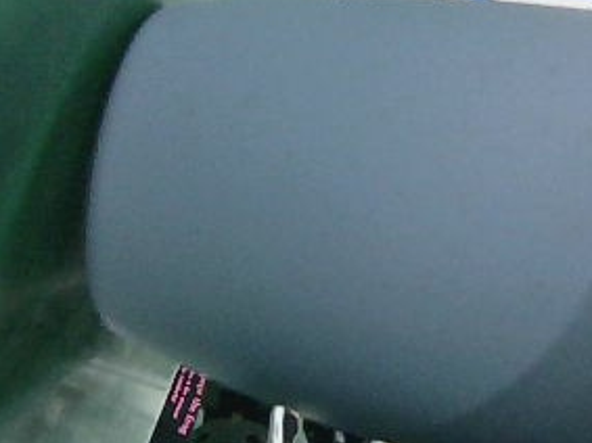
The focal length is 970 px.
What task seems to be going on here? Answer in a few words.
Unclear; a close surface blocks the view
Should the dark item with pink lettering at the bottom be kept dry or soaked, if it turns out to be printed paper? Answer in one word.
Dry
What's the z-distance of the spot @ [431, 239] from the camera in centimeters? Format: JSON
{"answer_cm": 12.3}
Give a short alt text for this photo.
Blurry blue-grey surface filling the view
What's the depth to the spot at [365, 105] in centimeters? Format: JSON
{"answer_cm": 12.9}
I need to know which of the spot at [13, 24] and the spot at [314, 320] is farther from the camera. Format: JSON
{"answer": "spot at [314, 320]"}
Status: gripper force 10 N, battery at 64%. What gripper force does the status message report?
The reported gripper force is 10 N.
